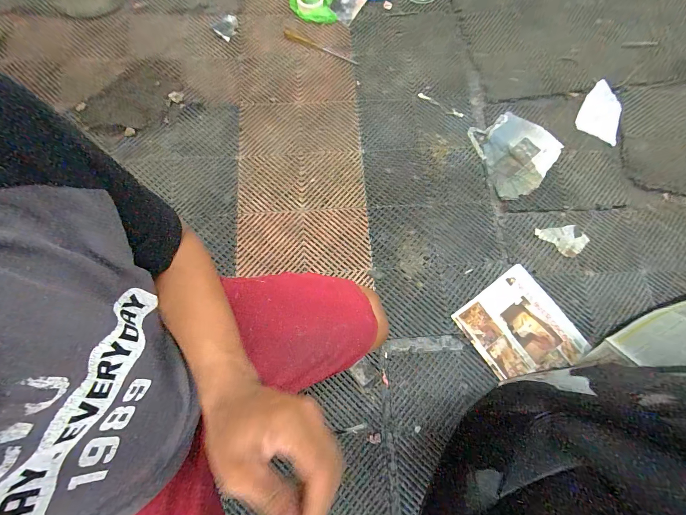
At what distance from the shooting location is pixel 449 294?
845 mm

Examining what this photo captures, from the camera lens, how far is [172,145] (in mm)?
943

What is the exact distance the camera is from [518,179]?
3.109 feet

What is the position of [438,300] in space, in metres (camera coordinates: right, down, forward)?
(0.277, 0.126, 0.843)

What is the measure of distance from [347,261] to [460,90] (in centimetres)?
73.5

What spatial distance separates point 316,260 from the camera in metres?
0.860

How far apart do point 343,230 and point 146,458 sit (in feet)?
2.206

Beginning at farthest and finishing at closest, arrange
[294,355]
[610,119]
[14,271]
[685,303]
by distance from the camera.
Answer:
1. [610,119]
2. [685,303]
3. [294,355]
4. [14,271]

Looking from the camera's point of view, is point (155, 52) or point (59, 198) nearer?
point (59, 198)

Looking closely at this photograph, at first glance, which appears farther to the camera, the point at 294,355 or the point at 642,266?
the point at 642,266

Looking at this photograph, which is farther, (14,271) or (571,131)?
(571,131)

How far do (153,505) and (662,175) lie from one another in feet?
5.201

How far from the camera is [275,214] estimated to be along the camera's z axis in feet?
2.939

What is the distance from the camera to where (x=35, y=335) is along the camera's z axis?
197 mm

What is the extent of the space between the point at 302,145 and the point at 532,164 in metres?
0.755

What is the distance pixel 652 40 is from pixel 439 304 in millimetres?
1385

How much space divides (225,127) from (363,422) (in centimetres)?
99.9

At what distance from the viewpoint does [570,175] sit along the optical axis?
3.132 feet

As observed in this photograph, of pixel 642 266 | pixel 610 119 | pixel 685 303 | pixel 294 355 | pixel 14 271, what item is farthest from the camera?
pixel 610 119

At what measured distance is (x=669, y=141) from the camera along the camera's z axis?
1014 mm

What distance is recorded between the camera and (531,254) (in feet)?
2.899

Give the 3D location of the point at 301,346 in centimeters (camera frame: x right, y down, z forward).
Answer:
(-6.8, 14.4, 46.7)

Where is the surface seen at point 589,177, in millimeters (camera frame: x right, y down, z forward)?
(820, -264, 963)
